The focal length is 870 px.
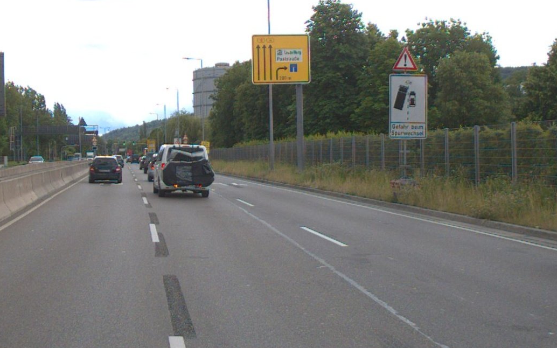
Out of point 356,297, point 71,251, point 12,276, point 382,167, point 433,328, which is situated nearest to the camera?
point 433,328

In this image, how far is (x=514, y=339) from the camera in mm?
7663

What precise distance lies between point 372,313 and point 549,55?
218 feet

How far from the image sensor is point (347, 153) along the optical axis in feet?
135

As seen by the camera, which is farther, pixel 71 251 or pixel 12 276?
pixel 71 251

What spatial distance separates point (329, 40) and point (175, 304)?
6674 centimetres

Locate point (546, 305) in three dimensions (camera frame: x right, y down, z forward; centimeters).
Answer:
(277, 129, 935)

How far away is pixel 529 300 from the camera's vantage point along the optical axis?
9607 mm

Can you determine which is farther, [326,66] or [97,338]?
[326,66]

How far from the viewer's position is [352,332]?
780cm

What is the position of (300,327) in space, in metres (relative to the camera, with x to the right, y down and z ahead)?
(0.20, 1.33, 8.01)

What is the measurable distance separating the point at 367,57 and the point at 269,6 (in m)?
25.4

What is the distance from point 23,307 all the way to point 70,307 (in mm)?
469

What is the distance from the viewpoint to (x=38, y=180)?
95.5 ft

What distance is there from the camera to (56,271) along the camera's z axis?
37.1 feet

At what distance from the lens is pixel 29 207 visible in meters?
24.5

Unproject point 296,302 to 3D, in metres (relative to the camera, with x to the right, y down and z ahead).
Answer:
(0.19, 1.29, 9.26)

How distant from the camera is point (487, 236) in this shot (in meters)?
16.9

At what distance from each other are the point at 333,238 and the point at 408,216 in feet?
20.3

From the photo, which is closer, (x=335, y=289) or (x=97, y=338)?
(x=97, y=338)

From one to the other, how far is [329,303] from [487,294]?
1942 mm

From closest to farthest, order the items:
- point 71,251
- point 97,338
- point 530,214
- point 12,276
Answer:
point 97,338, point 12,276, point 71,251, point 530,214

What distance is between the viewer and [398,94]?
31.2 m
